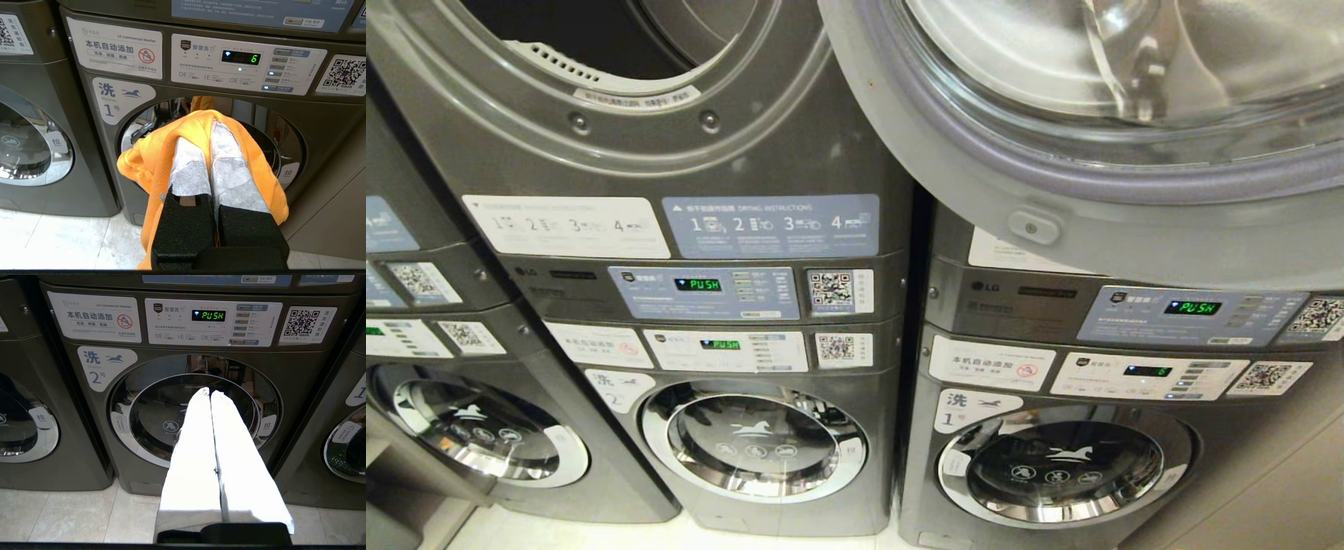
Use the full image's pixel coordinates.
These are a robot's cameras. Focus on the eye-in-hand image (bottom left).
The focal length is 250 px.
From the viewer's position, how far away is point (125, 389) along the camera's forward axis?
706 mm

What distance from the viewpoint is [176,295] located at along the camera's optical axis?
49.4 centimetres

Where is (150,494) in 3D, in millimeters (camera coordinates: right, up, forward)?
(-158, -396, 1222)

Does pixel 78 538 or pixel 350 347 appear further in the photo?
pixel 78 538

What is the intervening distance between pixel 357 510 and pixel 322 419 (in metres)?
0.76

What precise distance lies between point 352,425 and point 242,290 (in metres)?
0.56

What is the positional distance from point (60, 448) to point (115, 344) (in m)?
0.57

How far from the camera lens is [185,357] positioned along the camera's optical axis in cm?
61.3

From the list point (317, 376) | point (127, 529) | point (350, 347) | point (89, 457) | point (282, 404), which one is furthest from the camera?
point (127, 529)

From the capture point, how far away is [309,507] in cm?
121.0

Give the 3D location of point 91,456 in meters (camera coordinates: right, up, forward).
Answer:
(-0.375, -0.180, 1.031)

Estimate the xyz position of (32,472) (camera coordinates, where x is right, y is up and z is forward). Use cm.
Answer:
(-65.9, -26.3, 110.2)

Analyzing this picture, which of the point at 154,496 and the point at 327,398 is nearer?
the point at 327,398

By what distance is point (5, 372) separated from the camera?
683 mm

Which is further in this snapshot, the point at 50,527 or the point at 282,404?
the point at 50,527

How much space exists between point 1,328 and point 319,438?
3.115 feet

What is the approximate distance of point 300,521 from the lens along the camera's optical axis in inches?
45.95

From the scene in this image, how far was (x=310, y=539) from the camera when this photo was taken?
1.11 m

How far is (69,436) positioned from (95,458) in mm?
184

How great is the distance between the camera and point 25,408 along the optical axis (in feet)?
2.60

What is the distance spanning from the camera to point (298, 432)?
2.839ft

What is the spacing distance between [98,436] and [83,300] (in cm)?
62.0

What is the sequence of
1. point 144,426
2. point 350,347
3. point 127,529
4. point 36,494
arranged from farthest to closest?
1. point 36,494
2. point 127,529
3. point 144,426
4. point 350,347
